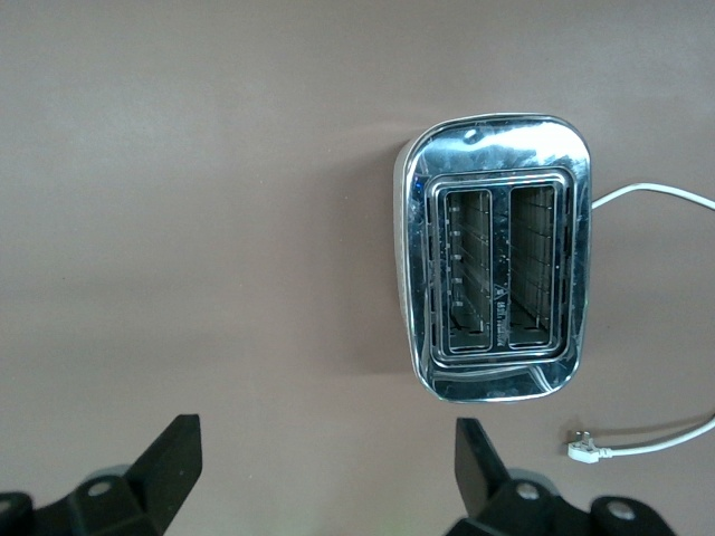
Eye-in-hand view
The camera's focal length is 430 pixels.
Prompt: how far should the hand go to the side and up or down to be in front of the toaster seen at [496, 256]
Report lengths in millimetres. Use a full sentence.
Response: Pointing the fingers straight at the toaster seen at [496, 256] calls for a shift of 125 millimetres right and 48 millimetres up.

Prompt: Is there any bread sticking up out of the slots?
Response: No, there isn't.

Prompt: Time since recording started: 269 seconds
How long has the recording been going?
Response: 269 seconds.

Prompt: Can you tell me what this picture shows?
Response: A shiny two-slot toaster sits on a plain greyish-beige surface, with a white cord and plug to its right and two black gripper fingers at the bottom edge.

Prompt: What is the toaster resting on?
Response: A plain greyish-beige surface.

